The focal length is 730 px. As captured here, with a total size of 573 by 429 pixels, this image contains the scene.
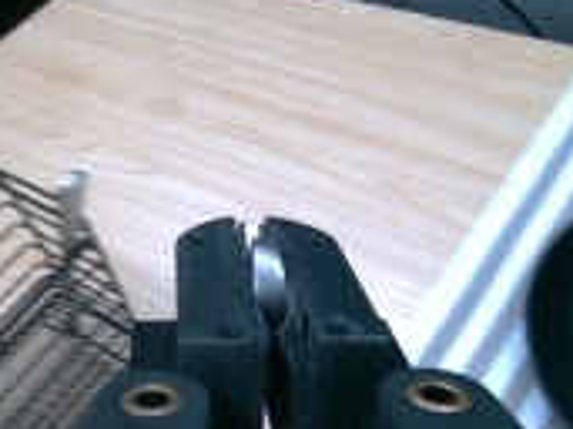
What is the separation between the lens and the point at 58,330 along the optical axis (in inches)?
17.41

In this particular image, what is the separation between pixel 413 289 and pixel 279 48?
0.266 meters

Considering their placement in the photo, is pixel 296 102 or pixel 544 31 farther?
pixel 544 31

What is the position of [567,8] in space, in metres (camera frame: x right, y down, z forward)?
(0.592, -0.439, 1.649)

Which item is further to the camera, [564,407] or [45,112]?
[45,112]

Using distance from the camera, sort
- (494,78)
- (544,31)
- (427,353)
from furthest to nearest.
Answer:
(544,31)
(494,78)
(427,353)

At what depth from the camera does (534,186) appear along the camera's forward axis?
1.569 feet

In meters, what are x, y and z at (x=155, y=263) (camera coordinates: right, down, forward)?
(-0.087, 0.032, 0.475)

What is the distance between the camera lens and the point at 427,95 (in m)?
0.548

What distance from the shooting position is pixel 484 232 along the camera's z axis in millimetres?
457

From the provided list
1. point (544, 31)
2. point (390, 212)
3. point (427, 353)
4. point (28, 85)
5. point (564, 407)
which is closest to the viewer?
point (564, 407)

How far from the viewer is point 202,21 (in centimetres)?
65.7

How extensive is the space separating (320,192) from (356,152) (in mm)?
44

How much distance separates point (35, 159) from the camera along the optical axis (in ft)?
1.842

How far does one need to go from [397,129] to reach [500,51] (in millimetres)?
111

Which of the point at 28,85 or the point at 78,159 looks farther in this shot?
the point at 28,85

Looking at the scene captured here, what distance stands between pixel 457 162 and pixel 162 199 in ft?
0.659

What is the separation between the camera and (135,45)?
25.53 inches

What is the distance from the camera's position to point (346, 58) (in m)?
0.592

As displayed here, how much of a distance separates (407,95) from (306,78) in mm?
81

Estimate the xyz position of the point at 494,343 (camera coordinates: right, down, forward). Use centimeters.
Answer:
(10.9, 6.9, 40.7)

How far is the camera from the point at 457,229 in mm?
462

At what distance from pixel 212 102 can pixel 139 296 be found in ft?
0.618
